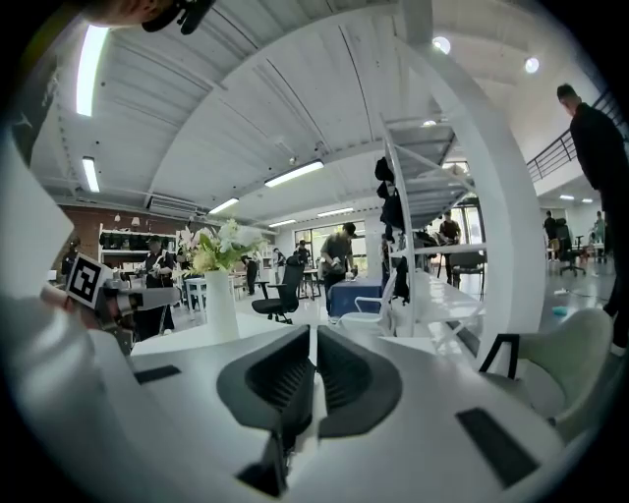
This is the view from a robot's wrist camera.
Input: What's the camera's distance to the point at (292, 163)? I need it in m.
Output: 2.15 m
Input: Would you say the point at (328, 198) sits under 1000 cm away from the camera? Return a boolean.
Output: true
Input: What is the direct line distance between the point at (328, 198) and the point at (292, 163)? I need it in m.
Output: 2.55 m
